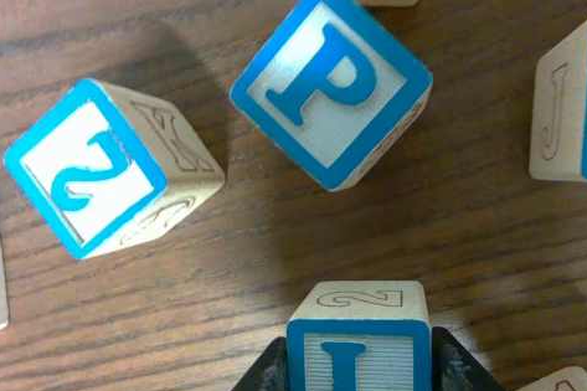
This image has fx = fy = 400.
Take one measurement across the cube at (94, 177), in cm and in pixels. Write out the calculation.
True size: about 4.1 cm
Endpoints: (43, 216), (180, 113)
Size in pixels = sqrt((180 - 43)^2 + (216 - 113)^2) = 171 px
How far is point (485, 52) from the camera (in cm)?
10.2
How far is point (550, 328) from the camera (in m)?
0.107
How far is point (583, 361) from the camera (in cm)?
10.7
